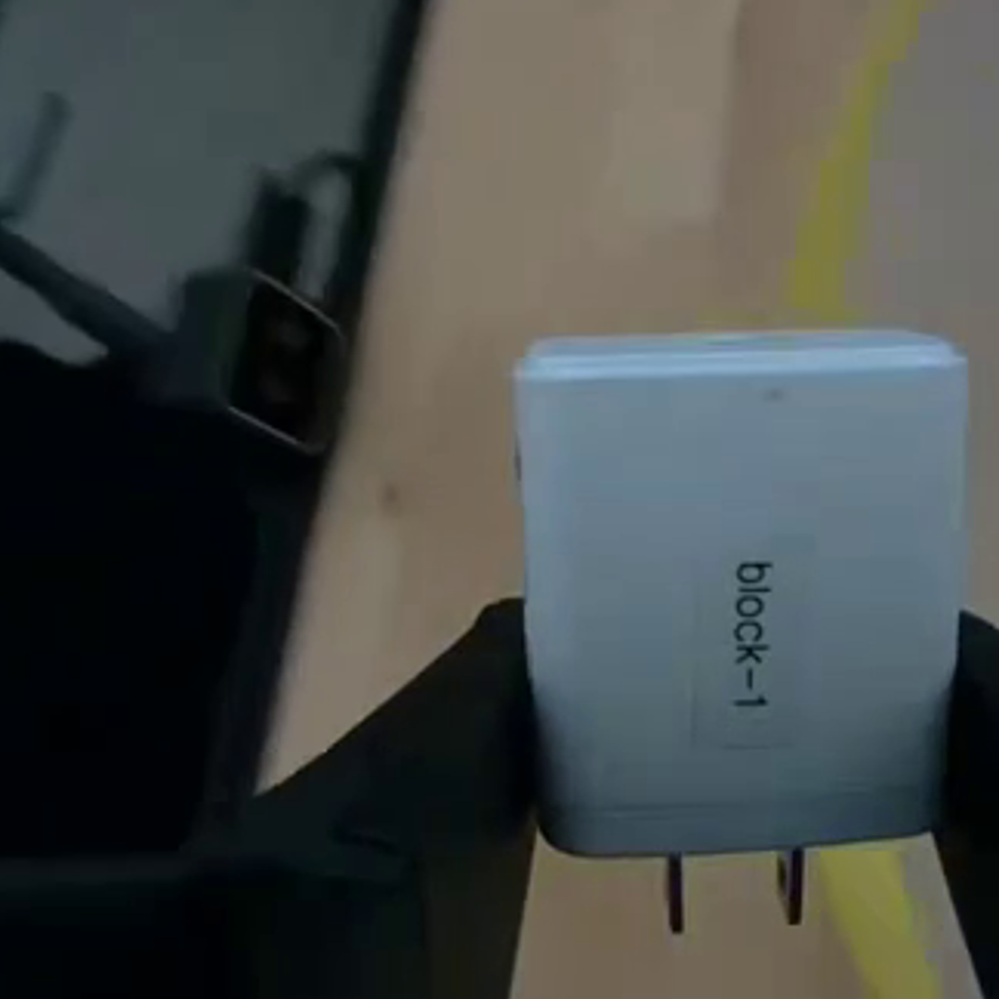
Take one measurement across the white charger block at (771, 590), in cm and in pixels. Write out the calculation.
Actual size ≈ 3.6 cm
Edges: (529, 599), (964, 584)
Apparent size = √((964 - 529)² + (599 - 584)²) = 435 px
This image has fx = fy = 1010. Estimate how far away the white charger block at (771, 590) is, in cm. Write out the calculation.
Distance = focal length × actual size / apparent size = 1010 × 3.6 / 435 = 8.4 cm
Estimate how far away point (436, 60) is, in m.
0.356
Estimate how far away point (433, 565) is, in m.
0.278
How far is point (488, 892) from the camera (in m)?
0.075
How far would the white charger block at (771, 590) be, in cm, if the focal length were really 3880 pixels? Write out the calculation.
Distance = focal length × actual size / apparent size = 3880 × 3.6 / 435 = 32.1 cm
